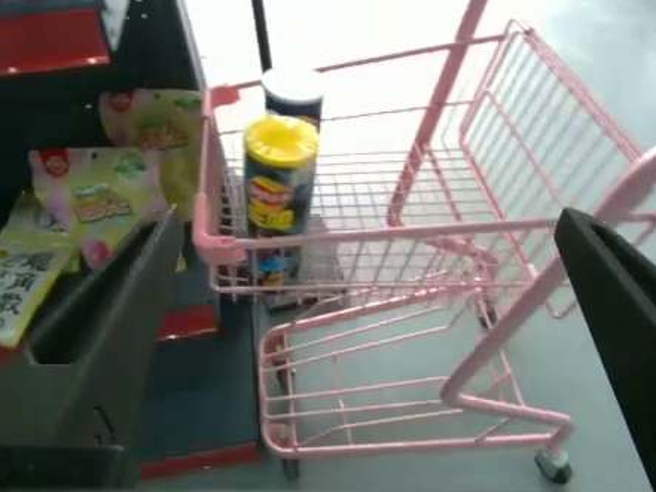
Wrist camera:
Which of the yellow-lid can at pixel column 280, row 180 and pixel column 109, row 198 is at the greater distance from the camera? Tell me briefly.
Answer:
It's pixel column 109, row 198.
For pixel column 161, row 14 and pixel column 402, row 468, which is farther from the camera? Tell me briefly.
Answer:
That would be pixel column 402, row 468.
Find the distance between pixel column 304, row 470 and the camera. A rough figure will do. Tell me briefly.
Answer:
That's 105 cm.
